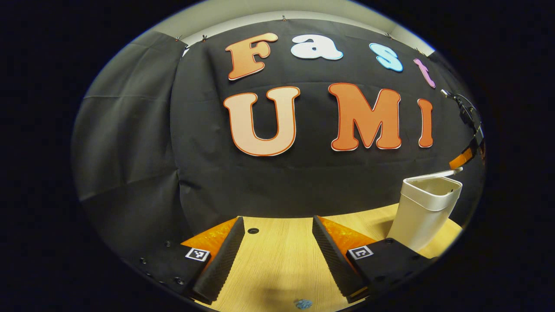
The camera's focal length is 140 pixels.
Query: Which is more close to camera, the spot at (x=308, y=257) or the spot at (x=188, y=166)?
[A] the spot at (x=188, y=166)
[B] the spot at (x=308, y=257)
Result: [B]
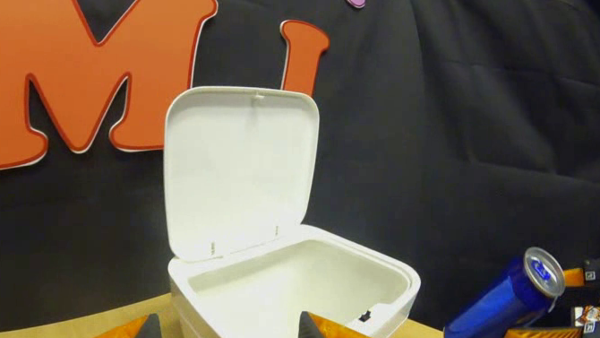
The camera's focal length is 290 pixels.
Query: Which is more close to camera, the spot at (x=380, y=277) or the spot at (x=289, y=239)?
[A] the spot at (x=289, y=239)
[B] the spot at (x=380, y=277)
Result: [B]
